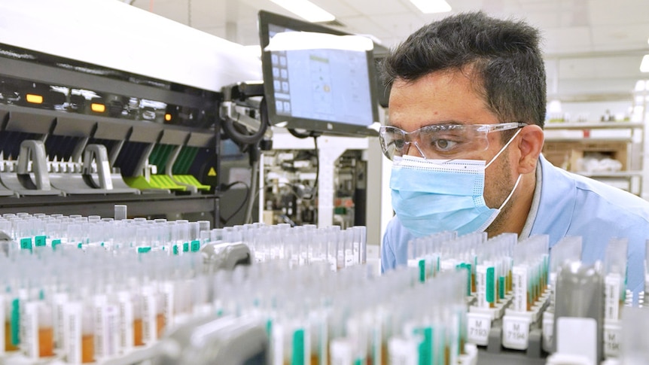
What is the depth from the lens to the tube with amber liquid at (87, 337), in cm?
67.5
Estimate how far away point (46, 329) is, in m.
0.693
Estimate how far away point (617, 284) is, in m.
0.786
